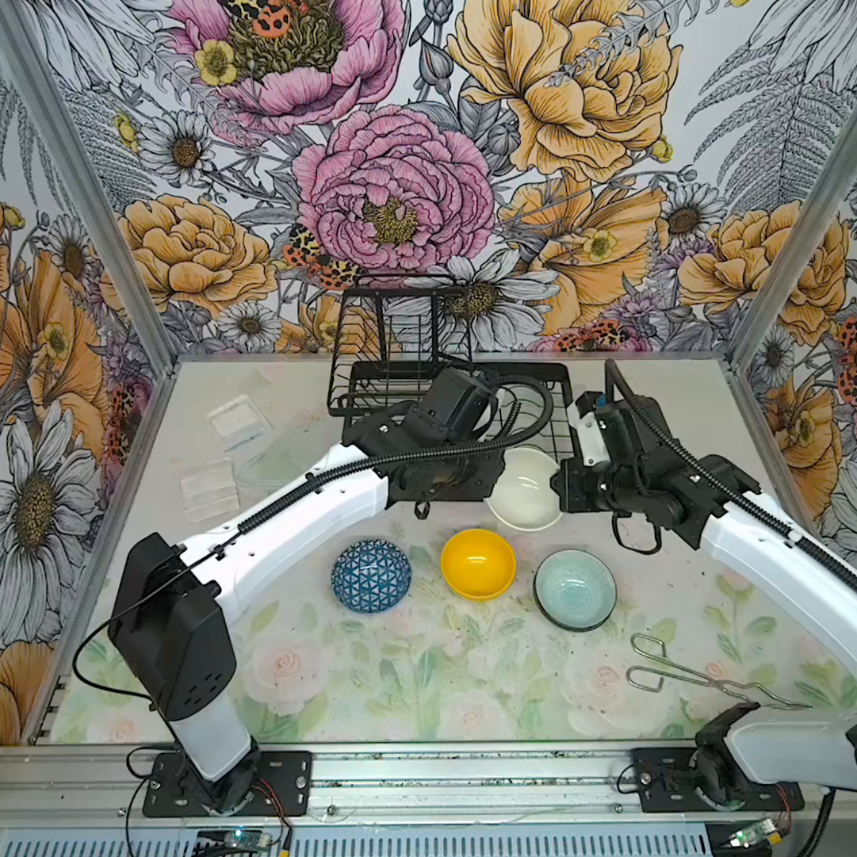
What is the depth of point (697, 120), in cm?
92.0
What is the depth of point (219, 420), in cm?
113.0
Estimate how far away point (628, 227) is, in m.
1.047
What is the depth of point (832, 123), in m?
0.921
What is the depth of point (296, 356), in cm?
128.0
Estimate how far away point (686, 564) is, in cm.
94.9
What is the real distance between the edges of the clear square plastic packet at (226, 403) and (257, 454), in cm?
13.0
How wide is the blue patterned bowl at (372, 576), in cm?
11.8
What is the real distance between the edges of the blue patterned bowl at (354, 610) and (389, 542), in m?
0.112
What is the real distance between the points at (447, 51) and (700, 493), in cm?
68.9
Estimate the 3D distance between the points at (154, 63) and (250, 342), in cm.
53.7
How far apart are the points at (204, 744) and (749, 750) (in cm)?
55.2
